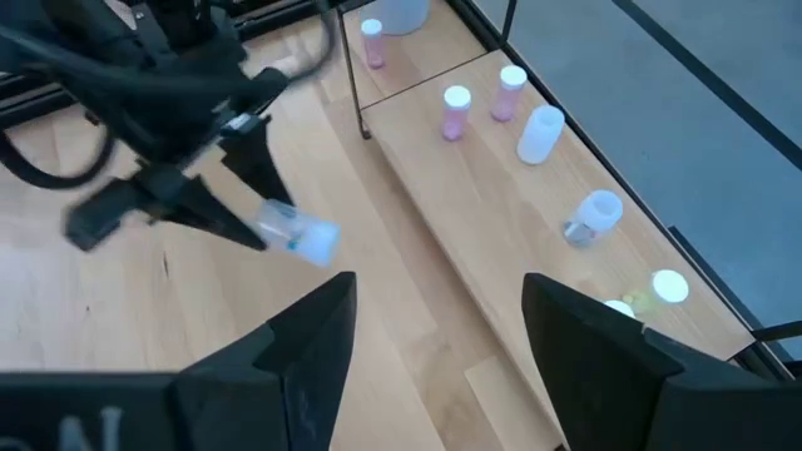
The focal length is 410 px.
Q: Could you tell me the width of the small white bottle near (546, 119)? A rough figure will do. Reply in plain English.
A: Side to side, the width of the small white bottle near (546, 119) is about 3cm.
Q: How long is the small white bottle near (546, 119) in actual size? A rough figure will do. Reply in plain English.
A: The actual length of the small white bottle near (546, 119) is close to 6cm.
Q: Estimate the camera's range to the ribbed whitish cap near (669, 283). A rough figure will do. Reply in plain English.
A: From the viewpoint of this photo, the ribbed whitish cap near (669, 283) is 32cm away.
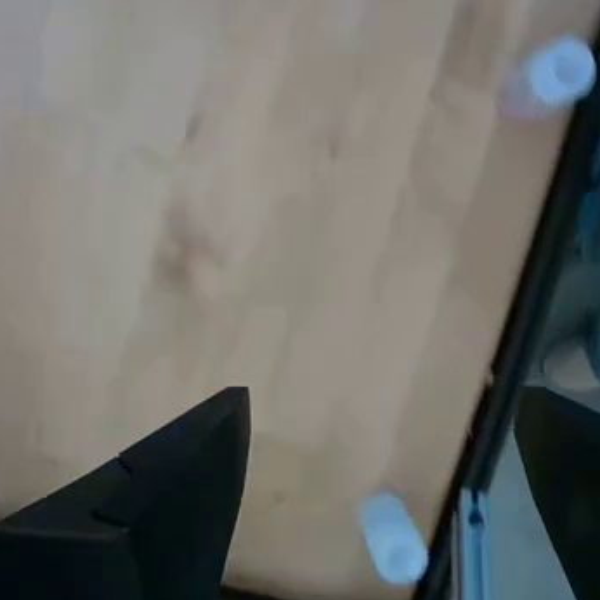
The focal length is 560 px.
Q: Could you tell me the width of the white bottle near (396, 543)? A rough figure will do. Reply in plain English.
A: Side to side, the width of the white bottle near (396, 543) is about 3cm.
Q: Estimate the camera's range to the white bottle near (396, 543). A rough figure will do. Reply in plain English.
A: From the viewpoint of this photo, the white bottle near (396, 543) is 33cm away.
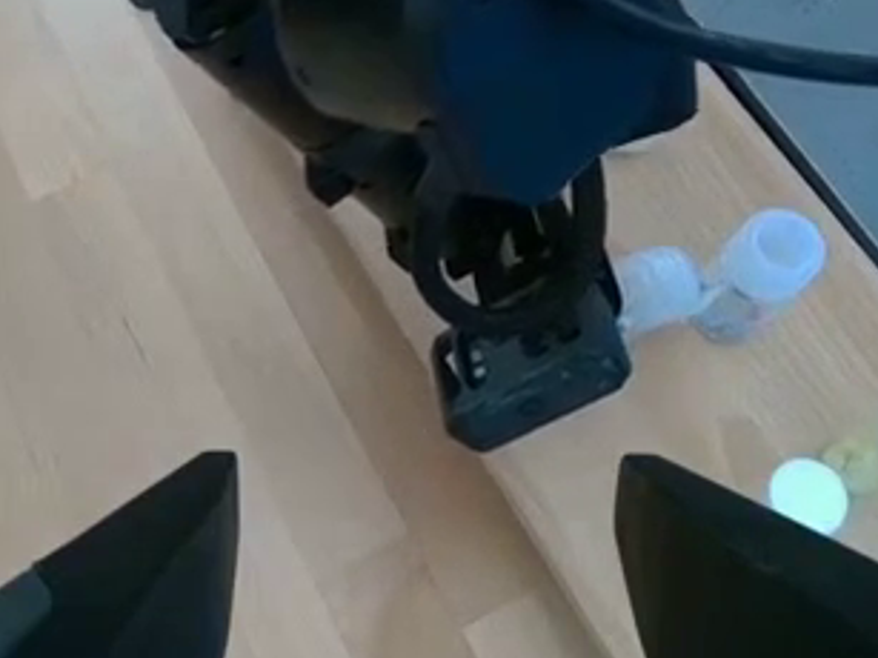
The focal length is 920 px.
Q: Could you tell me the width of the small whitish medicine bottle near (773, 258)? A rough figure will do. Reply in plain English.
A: Side to side, the width of the small whitish medicine bottle near (773, 258) is about 3cm.
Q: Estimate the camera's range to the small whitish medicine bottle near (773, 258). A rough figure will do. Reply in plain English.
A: From the viewpoint of this photo, the small whitish medicine bottle near (773, 258) is 34cm away.
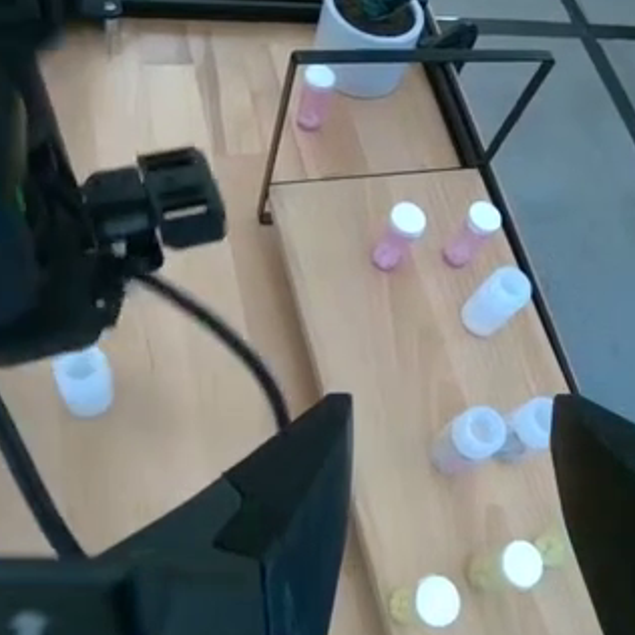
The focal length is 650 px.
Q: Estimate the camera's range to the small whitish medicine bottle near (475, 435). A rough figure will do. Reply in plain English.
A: From the viewpoint of this photo, the small whitish medicine bottle near (475, 435) is 42cm away.
